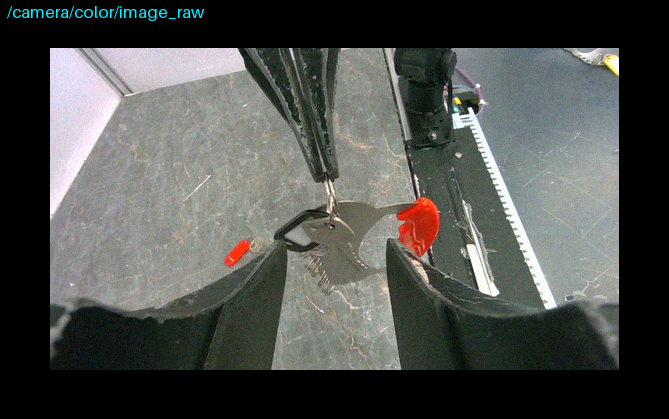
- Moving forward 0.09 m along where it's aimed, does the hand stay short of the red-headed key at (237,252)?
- Yes
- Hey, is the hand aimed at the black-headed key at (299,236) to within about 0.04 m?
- Yes
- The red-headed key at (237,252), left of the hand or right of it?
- Left
